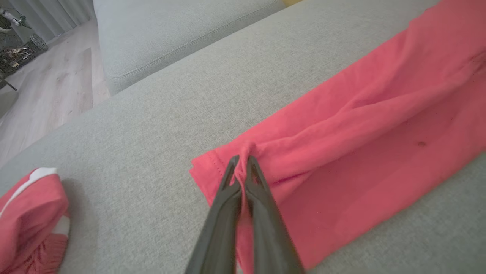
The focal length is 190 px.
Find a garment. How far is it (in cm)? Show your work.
Location: (422, 75)
Edge pixels: (331, 77), (411, 203)
Size in pixels = sqrt((411 - 331)**2 + (203 - 77)**2) = 149 px
True size ~ 12.4 cm
Distance from the camera = focal length * true size / size in pixels = 190 * 12.4 / 149 = 15.8 cm
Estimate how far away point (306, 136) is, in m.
0.131
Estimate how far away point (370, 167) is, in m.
0.140
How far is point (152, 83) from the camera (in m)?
0.297
